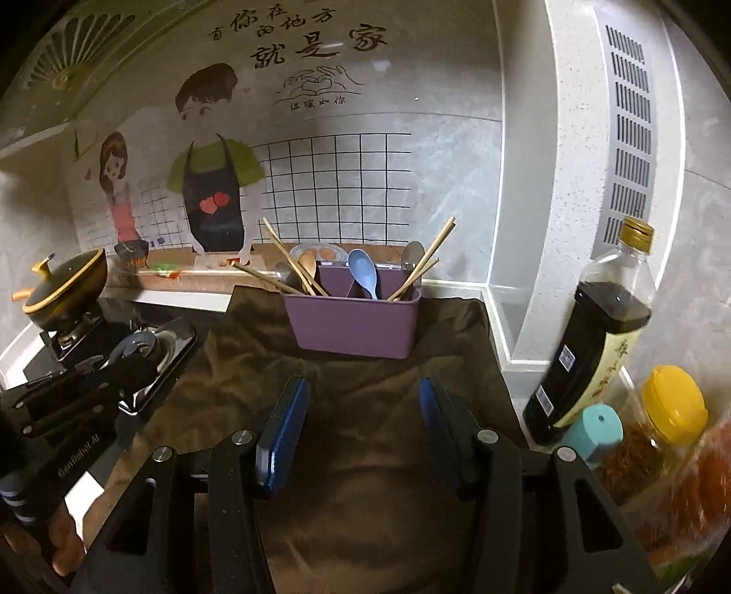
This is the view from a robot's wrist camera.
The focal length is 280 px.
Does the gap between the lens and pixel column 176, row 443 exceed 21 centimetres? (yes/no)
yes
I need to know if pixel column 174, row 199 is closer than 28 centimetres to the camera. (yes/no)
no
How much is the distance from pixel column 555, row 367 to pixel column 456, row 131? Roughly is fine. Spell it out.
thirty-five centimetres
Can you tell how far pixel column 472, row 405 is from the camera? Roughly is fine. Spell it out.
thirty-two centimetres
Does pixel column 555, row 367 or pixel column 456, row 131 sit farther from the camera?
pixel column 456, row 131
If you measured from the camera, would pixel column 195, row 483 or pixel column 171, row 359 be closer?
pixel column 195, row 483
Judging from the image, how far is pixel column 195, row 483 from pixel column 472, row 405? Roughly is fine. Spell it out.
thirty-two centimetres
